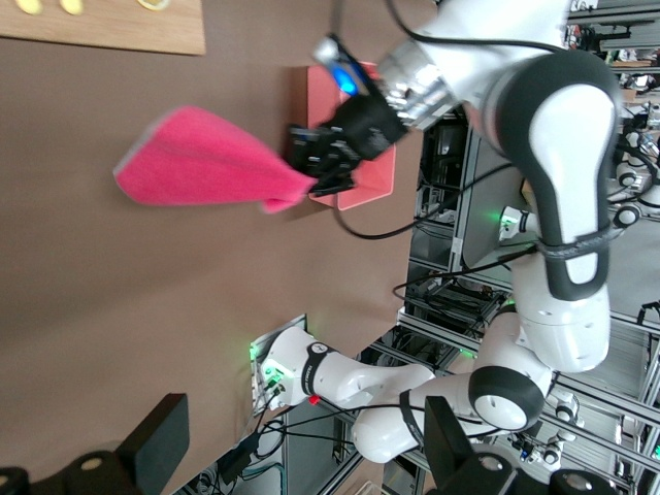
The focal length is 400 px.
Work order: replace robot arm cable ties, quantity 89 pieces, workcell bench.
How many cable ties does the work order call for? The work order calls for 89 pieces.
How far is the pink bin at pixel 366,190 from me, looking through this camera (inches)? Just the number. 44.0
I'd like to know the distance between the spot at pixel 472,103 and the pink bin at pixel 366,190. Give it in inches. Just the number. 26.4
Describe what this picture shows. A white and grey robot arm holds a bright pink cloth in its black gripper above a brown surface, with metal frames and other robotic equipment in the background.
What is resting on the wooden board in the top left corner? Some small yellow pieces are on the wooden board.
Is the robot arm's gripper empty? No, the gripper is not empty.
